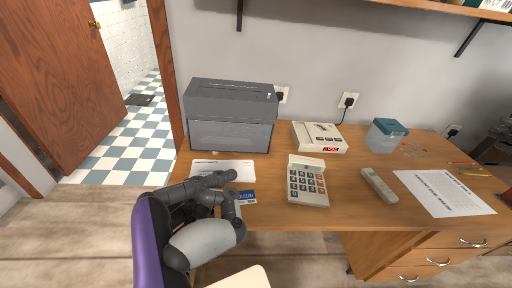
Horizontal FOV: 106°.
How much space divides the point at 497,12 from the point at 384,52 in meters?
0.31

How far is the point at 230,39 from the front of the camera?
0.78 meters

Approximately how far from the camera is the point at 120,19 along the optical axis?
7.632 ft

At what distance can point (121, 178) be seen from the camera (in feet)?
5.02

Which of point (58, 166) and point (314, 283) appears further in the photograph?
point (58, 166)

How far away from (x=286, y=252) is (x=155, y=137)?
160.2 centimetres

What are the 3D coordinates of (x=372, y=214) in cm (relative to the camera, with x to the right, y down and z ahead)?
(38.4, 23.2, 63.5)

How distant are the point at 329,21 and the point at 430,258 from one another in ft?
3.71

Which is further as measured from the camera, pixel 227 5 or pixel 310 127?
pixel 310 127

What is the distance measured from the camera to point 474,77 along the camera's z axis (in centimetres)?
94.9

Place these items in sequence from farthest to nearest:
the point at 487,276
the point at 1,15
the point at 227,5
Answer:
1. the point at 487,276
2. the point at 1,15
3. the point at 227,5

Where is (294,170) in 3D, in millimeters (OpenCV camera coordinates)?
(144, 99, 719)

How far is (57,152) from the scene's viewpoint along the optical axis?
136.9 centimetres

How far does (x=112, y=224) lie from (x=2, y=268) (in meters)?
0.49

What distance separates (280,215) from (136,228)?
0.44 metres

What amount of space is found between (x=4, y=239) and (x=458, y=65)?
258.8cm

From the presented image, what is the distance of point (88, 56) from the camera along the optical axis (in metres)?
1.58

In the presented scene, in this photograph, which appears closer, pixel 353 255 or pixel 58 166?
pixel 353 255

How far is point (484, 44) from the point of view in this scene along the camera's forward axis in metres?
0.85

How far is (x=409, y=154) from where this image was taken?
0.92 meters

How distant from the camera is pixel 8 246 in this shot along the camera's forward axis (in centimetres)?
109.3

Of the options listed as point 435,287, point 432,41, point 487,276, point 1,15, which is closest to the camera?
point 432,41

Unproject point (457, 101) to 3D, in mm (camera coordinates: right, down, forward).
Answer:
(1079, -228, 1032)
